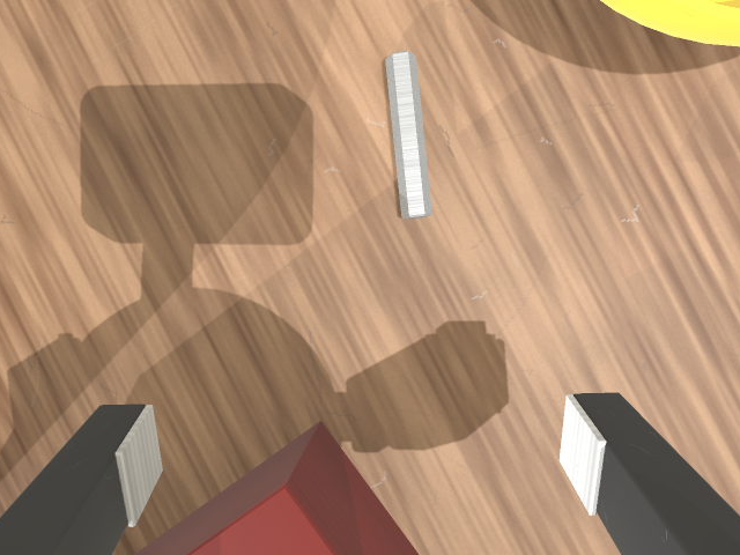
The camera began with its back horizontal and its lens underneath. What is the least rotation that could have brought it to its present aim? About 5 degrees.
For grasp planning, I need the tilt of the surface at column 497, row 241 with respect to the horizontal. About 0 degrees.
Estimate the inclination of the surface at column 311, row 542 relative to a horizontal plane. About 0 degrees.
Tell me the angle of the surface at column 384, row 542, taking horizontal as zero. About 90 degrees.
